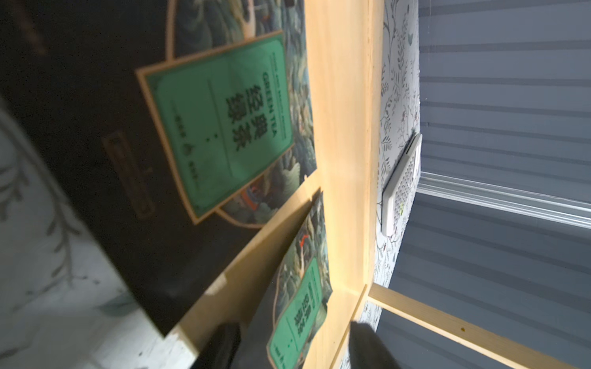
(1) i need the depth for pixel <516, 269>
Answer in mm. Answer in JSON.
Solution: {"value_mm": 562}
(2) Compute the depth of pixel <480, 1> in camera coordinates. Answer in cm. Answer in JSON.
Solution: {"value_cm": 32.7}
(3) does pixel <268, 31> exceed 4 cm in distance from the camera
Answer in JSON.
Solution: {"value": true}
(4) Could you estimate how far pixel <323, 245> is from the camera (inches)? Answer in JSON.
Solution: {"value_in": 6.0}
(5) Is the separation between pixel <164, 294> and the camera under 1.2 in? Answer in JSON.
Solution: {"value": false}
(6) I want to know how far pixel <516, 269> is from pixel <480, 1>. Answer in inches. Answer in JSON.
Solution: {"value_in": 19.6}
